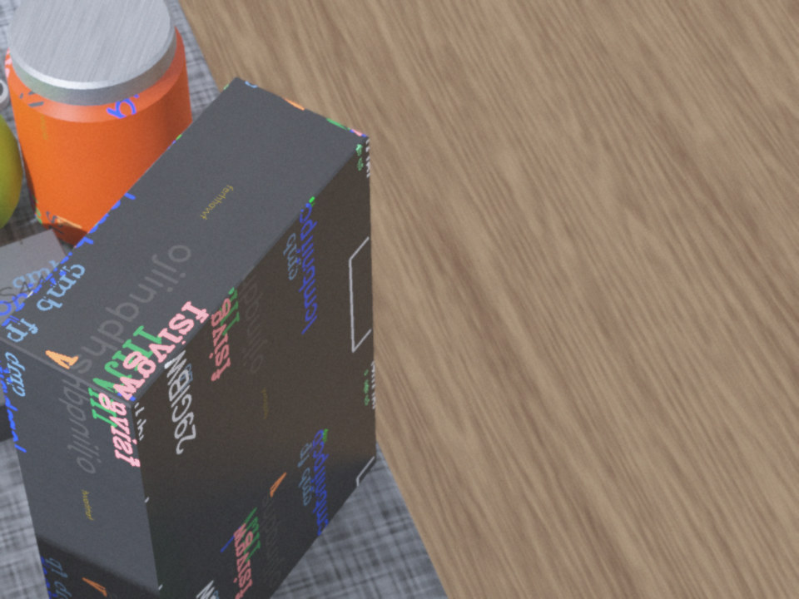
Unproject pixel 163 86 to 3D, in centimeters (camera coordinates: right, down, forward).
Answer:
(-10.7, -9.7, 108.6)

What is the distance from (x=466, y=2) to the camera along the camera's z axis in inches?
92.01

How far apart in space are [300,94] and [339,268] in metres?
1.337

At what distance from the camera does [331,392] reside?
0.984m

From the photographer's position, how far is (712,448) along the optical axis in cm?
199.0

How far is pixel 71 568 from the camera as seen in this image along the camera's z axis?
3.097 feet

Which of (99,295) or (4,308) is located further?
(4,308)

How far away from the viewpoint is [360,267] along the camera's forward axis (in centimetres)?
95.4

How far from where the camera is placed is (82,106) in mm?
1074

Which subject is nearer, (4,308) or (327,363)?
(327,363)

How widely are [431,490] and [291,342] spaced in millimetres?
1052

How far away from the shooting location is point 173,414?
85.7 centimetres

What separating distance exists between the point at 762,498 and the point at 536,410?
204 mm

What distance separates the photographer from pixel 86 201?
111.6 cm

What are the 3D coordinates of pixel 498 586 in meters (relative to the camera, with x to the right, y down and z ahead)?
(0.079, 0.229, 1.904)

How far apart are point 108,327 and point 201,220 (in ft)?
0.193

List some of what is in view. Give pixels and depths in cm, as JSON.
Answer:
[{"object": "jar", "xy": [93, 101], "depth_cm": 106.9}]

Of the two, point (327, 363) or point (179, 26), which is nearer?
point (327, 363)
